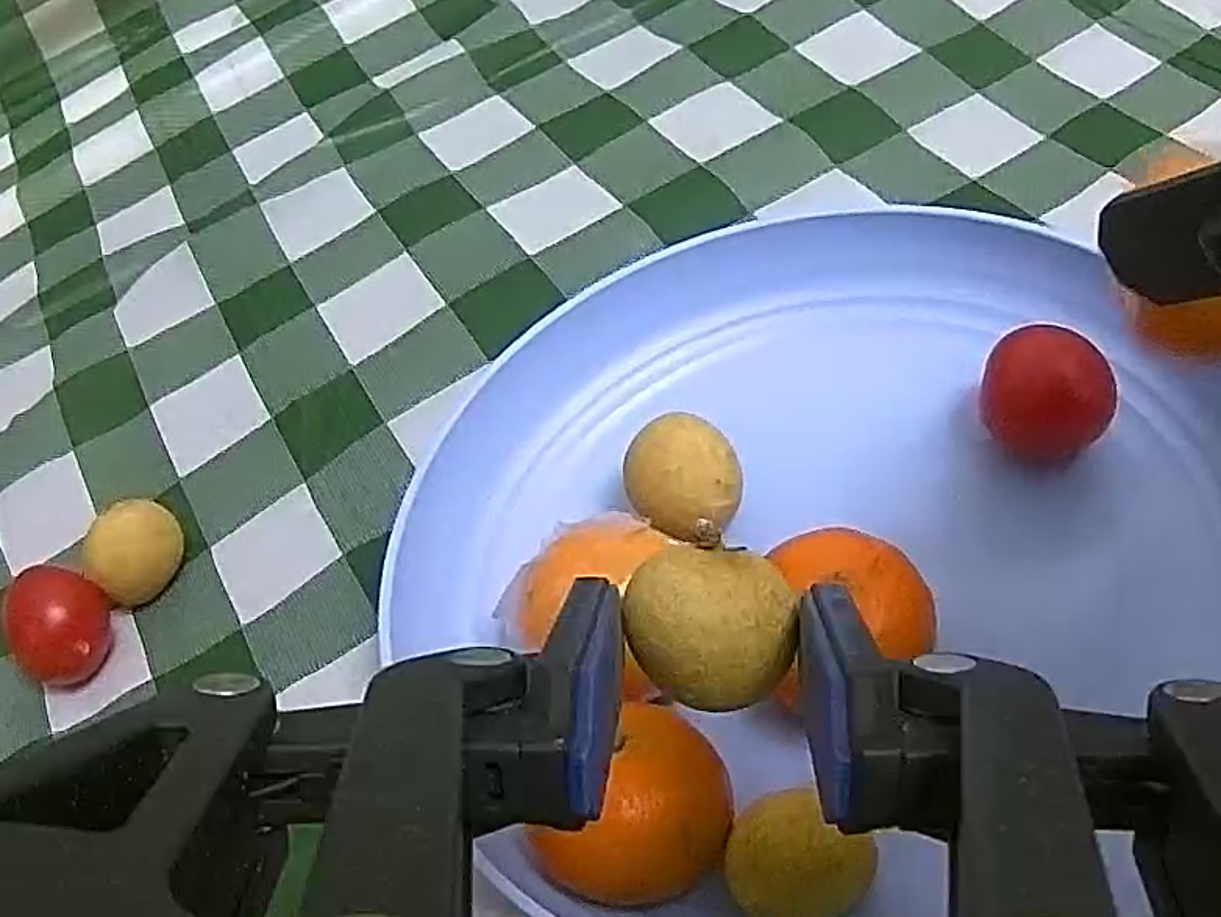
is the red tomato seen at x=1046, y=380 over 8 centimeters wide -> No.
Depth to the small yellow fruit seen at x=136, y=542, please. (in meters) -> 0.28 meters.
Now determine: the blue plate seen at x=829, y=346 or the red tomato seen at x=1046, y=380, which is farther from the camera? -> The blue plate.
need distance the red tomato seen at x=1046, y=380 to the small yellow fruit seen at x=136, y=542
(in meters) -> 0.24 meters.
